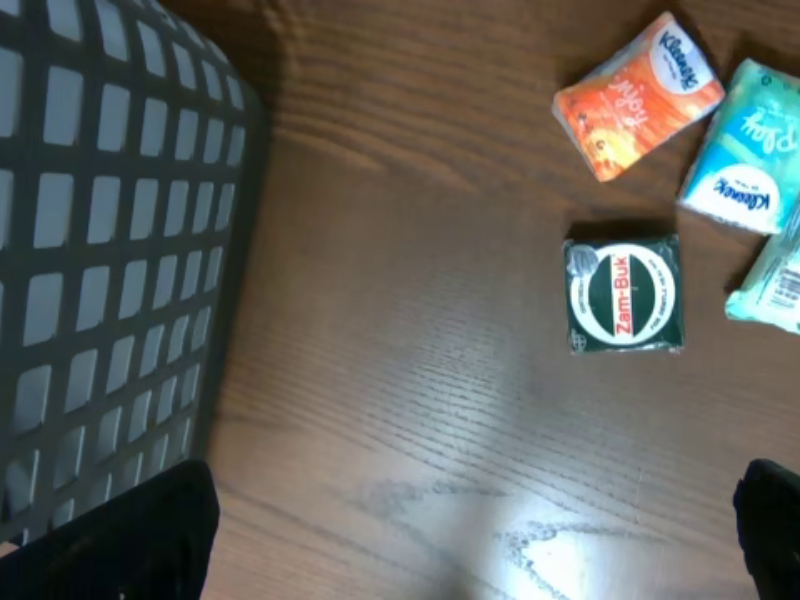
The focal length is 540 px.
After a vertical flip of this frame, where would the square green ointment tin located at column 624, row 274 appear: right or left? Right.
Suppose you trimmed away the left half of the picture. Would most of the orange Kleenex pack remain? Yes.
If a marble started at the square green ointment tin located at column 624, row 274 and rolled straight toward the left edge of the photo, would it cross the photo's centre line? Yes.
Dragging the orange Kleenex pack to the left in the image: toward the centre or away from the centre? Toward the centre.
